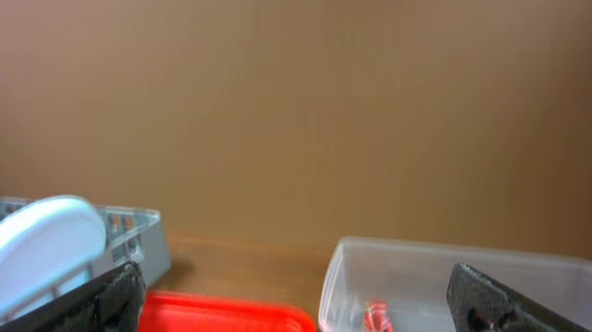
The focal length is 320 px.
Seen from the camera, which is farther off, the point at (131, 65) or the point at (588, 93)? point at (131, 65)
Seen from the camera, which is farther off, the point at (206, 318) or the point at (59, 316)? point at (206, 318)
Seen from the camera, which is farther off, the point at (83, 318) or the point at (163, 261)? point at (163, 261)
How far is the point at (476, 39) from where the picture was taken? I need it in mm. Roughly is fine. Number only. 494
